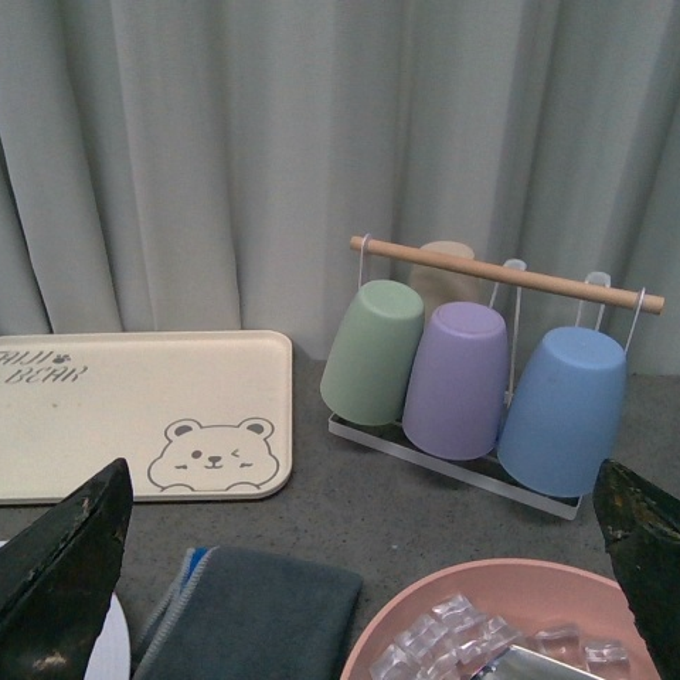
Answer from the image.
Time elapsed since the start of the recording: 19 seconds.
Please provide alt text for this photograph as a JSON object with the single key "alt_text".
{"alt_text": "A robot gripper's view of a dark speckled countertop with a cream bear-print tray, pastel cups on a rack, a folded dark cloth and a pink bowl of clear pieces, in front of a grey curtain."}
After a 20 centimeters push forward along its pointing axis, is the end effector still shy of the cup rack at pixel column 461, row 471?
yes
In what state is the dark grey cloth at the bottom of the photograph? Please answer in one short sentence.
The dark grey cloth is folded.
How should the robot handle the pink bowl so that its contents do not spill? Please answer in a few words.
Keep it level and move slowly.
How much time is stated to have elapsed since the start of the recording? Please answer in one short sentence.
The stated elapsed time is 19 seconds.
